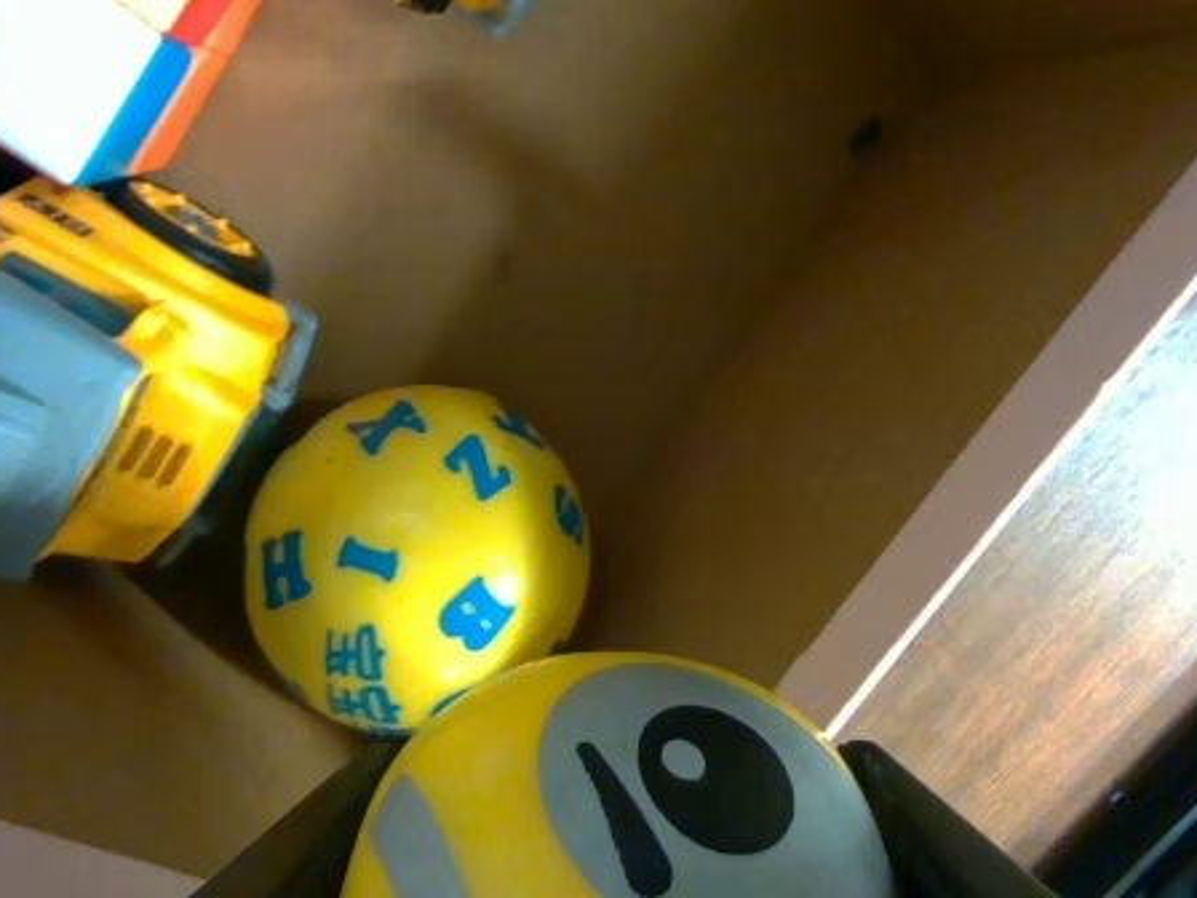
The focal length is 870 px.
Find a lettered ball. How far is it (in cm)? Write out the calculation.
Position in the image: (420, 530)
Opposite edges: (255, 635), (563, 463)
Apparent size = sqrt((563 - 255)^2 + (635 - 463)^2) = 353 px
True size: about 6.0 cm
Distance = focal length * true size / apparent size = 870 * 6.0 / 353 = 14.8 cm
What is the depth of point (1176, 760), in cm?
30.9
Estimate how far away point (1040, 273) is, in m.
0.13
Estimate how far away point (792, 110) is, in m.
0.19
